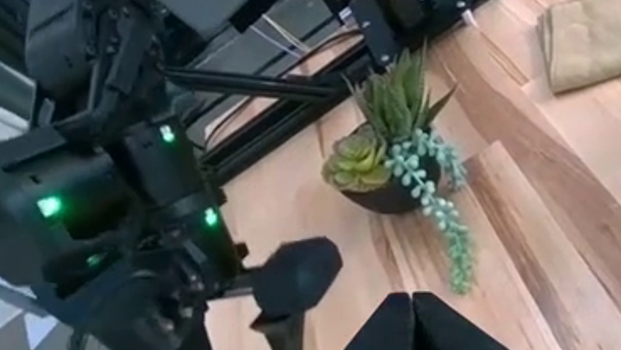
The straight-line distance between the surface at <251, 243> and the surface at <436, 17> is 34.4cm.
Relative to the camera, the surface at <238, 17> sits at a depth of 106.2cm.
The z-distance from the camera to the surface at <408, 76> is 46.3cm.
Ranking the surface at <436, 17> and the surface at <423, 216> by depth, the farther comes out as the surface at <436, 17>.
Between the surface at <9, 148> and the surface at <251, 243>, the one that comes first in depth is the surface at <9, 148>.
The z-distance from the camera to the surface at <248, 234> is 65.3cm.
The direct distance between the surface at <408, 76> and the surface at <423, 216> works out to 12.6cm.
